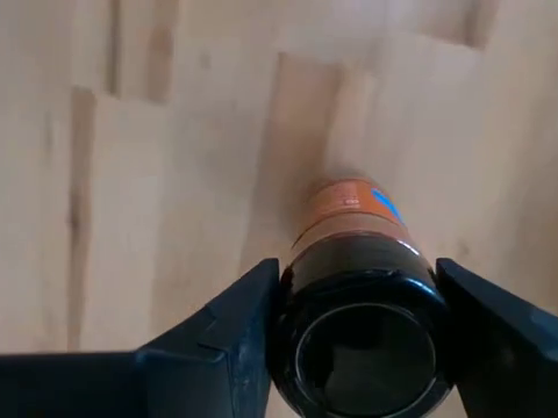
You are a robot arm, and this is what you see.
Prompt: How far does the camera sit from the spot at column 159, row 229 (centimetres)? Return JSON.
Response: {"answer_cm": 19.7}

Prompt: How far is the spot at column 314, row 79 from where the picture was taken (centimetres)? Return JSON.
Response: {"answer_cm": 16.5}

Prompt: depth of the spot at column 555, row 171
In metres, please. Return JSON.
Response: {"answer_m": 0.165}

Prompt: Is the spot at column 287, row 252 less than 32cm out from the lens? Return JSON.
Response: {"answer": true}

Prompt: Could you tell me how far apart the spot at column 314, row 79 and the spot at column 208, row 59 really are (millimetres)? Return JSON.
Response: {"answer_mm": 47}

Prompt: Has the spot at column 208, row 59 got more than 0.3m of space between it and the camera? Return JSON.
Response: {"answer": false}

